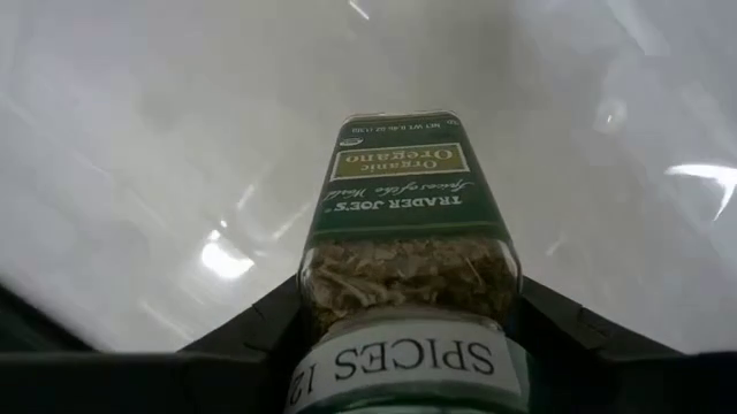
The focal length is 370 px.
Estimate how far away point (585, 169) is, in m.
0.17
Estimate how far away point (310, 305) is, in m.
0.07
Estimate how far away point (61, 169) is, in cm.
24.5
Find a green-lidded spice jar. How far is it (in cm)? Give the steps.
Position in the image: (410, 280)
Opposite edges: (302, 263), (517, 261)
Size in pixels = √((517 - 302)² + (263 - 261)²) = 215 px
Real size ≈ 4.0 cm
Distance = focal length × real size / size in pixels = 370 × 4.0 / 215 = 6.9 cm
